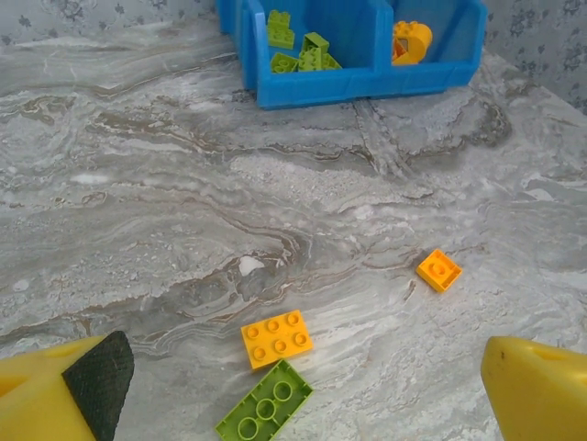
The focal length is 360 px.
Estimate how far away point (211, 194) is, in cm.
35.9
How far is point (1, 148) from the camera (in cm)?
35.2
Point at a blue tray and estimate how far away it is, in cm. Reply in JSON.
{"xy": [348, 87], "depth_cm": 43.2}
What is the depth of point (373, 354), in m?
0.293
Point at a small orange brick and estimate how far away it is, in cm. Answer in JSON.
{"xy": [438, 270], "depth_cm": 33.9}
